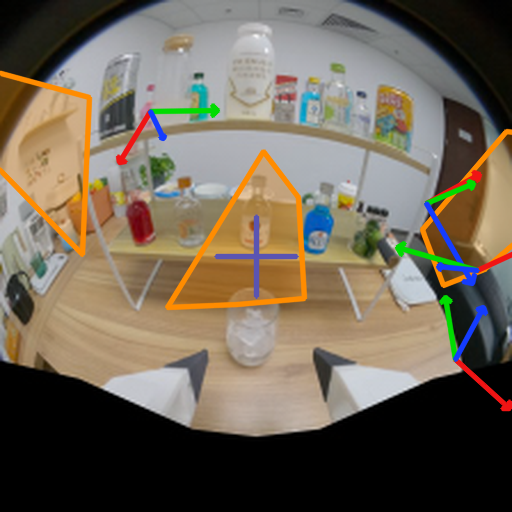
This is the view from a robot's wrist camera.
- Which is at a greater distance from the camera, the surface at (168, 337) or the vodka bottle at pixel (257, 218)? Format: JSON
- {"result": "surface at (168, 337)"}
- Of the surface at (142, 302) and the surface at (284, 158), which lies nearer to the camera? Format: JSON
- {"result": "surface at (142, 302)"}
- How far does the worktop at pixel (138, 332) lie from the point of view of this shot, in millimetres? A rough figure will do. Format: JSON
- {"result_mm": 318}
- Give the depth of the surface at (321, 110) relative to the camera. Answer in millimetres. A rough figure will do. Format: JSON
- {"result_mm": 166}
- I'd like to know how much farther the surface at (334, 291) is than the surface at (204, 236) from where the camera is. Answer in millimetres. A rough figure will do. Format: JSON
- {"result_mm": 150}
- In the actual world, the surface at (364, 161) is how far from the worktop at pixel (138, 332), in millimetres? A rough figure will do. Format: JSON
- {"result_mm": 578}
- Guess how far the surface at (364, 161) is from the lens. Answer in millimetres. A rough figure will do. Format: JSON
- {"result_mm": 343}
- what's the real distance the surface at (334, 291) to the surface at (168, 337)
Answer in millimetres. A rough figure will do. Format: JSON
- {"result_mm": 369}
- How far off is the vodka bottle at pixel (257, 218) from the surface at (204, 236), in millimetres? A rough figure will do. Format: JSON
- {"result_mm": 89}
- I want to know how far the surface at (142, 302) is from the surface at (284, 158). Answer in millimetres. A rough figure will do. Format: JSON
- {"result_mm": 1870}
